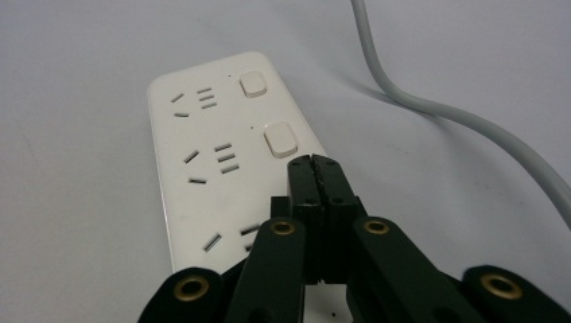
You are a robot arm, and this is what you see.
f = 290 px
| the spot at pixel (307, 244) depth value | 7.5 centimetres |
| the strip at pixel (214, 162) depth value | 12.5 centimetres |
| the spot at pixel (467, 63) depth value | 19.6 centimetres |
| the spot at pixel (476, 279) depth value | 5.6 centimetres |
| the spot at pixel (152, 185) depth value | 15.4 centimetres |
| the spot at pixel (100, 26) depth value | 25.9 centimetres |
